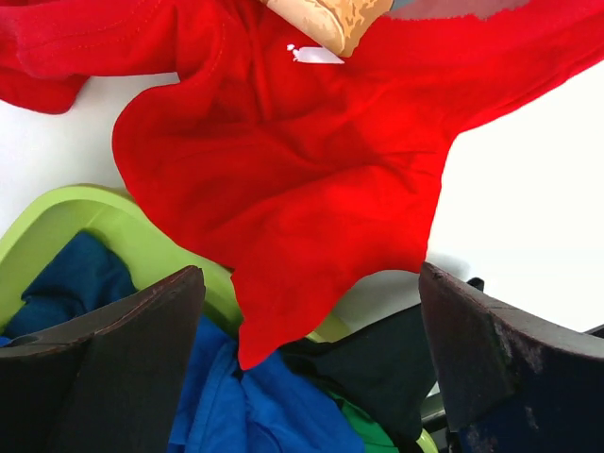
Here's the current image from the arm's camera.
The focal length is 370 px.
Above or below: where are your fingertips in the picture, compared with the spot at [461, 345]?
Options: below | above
above
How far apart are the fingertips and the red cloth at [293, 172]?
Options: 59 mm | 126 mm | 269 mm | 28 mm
126 mm
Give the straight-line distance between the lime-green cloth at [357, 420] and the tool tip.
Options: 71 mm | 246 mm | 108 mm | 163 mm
163 mm
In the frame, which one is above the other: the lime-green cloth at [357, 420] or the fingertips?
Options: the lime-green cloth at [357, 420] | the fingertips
the fingertips
